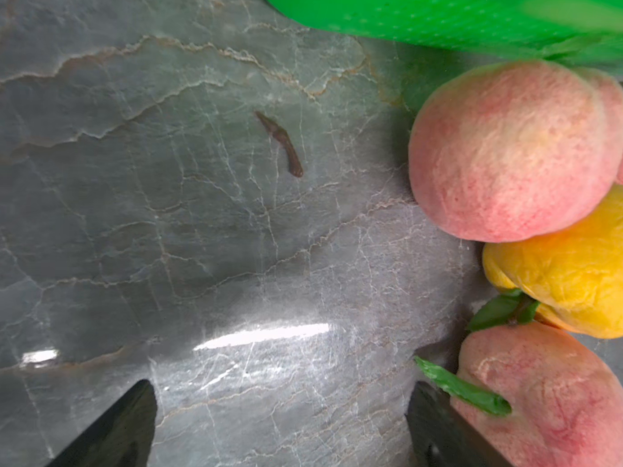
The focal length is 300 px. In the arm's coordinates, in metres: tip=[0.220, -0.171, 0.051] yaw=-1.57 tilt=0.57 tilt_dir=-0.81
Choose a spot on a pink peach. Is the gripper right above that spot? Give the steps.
Pink peach: pixel (517, 143)
Going straight down, the gripper lands at: (236, 341)
Error right in the picture ~ 0.084 m
Error up in the picture ~ 0.076 m
Picture right, in the arm's axes = (cos(yaw), sin(yaw)) = (cos(-1.57), sin(-1.57)) = (0.001, -1.000)
Picture up, in the arm's axes = (-sin(yaw), cos(yaw)) = (1.000, 0.001)
Move = error right * picture right + error up * picture up = 0.084 * (0.001, -1.000) + 0.076 * (1.000, 0.001) = (0.076, -0.084) m
Target = tip + move = (0.220, -0.171) + (0.076, -0.084) = (0.296, -0.255) m
Length of the move = sqrt(0.076**2 + (-0.084)**2) = 0.113 m
Lined up (within 0.02 m)? 0.113 >= 0.02, so no
